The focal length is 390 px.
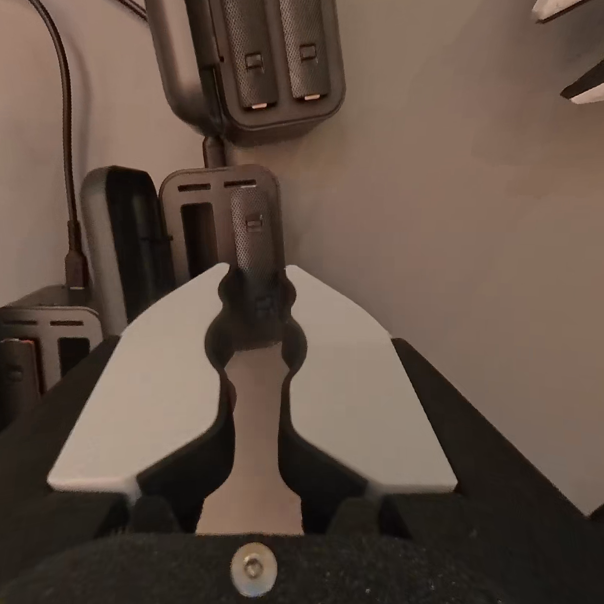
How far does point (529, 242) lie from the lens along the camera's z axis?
24.2cm

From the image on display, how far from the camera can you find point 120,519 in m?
0.06

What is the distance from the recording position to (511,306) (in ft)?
0.82

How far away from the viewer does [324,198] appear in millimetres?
209

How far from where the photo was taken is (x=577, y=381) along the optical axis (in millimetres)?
274

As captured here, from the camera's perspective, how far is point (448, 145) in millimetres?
217

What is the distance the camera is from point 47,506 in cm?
5.5

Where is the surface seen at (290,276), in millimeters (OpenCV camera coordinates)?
(-5, -8, 118)

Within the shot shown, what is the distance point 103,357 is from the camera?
0.08 meters

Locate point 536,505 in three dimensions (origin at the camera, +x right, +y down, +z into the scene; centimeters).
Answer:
(3.5, 3.1, 6.6)

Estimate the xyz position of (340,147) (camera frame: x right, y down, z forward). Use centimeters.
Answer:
(1.8, -8.0, 20.5)

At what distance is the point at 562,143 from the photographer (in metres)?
0.23
